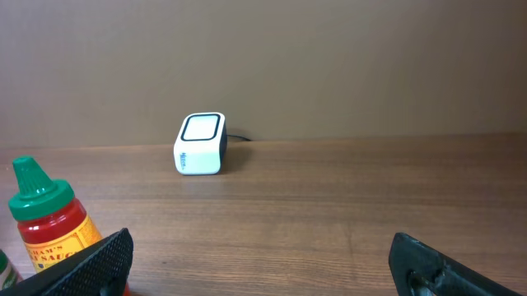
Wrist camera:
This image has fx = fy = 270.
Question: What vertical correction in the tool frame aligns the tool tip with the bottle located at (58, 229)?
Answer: 7.1cm down

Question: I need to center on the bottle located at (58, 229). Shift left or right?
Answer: Left

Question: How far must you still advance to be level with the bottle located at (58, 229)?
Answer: 8.6cm

